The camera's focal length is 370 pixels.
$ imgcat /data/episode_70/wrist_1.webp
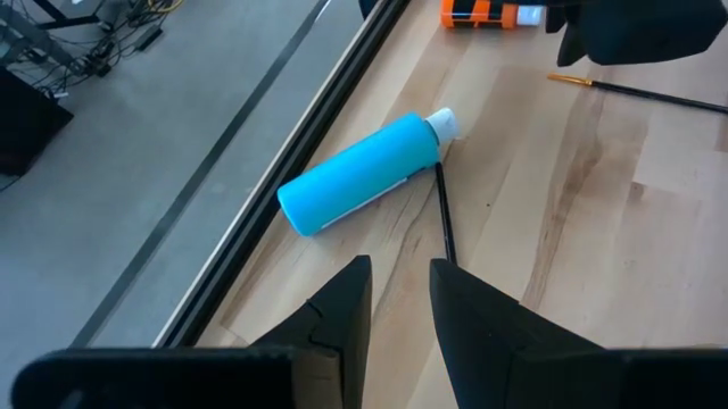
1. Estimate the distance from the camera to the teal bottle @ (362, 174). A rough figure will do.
30 cm
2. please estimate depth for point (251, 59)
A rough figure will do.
186 cm
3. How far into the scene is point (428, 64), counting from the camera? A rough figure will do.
39 cm
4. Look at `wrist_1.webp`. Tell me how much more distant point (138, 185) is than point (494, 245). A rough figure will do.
140 cm
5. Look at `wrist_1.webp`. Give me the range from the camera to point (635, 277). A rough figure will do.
25 cm
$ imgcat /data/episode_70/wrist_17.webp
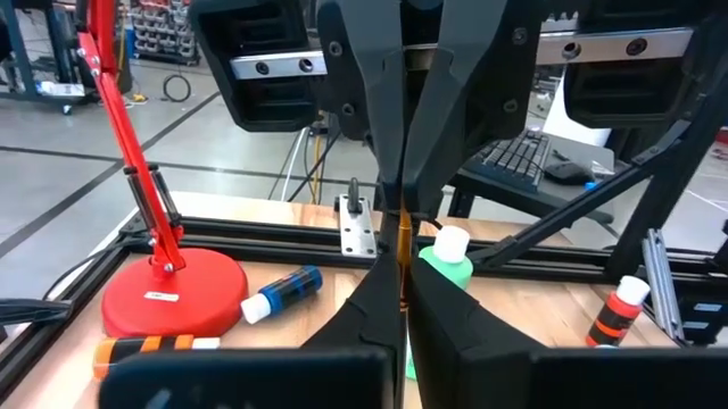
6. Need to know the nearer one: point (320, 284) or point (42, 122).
Point (320, 284)
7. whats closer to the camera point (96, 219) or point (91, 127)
Point (96, 219)
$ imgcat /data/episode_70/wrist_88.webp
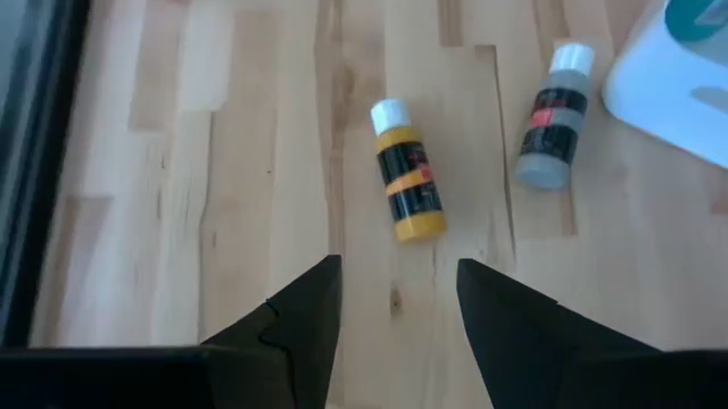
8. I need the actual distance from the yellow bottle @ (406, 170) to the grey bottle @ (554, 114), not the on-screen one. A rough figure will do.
10 cm
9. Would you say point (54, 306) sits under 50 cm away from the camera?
Yep
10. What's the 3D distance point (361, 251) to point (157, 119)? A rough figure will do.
20 cm
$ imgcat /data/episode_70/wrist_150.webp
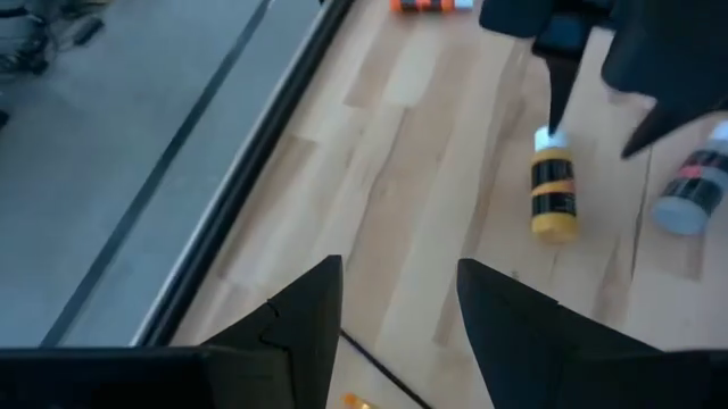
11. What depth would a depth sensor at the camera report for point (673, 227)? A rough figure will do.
28 cm
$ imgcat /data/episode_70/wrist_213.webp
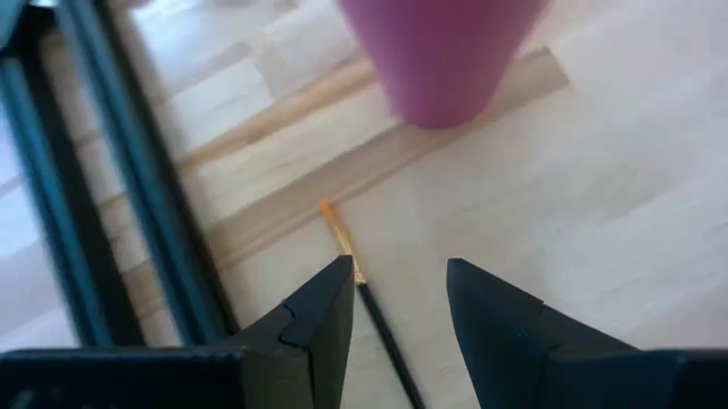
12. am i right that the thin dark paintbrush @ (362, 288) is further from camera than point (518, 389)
Yep
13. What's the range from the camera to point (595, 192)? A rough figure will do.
17 cm
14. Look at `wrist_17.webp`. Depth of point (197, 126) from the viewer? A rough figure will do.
333 cm
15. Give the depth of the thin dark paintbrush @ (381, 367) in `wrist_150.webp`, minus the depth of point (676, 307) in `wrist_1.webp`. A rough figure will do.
6 cm
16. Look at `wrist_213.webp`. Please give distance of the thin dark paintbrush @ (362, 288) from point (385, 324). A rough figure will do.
2 cm
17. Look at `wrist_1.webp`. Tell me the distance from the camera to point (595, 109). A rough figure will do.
31 cm
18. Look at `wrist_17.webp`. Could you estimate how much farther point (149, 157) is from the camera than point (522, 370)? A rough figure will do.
262 cm
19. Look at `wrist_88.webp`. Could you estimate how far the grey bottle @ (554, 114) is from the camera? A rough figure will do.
24 cm
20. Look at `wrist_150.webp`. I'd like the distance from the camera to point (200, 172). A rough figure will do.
153 cm
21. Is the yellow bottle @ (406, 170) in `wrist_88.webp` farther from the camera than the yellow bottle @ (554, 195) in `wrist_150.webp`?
Nope
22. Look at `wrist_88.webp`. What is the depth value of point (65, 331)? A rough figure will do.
27 cm
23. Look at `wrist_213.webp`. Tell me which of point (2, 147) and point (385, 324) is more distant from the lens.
Point (2, 147)
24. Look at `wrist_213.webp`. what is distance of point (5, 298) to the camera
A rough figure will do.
20 cm
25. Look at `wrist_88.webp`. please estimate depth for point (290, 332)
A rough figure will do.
6 cm
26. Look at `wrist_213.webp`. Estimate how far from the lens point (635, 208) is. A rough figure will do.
16 cm
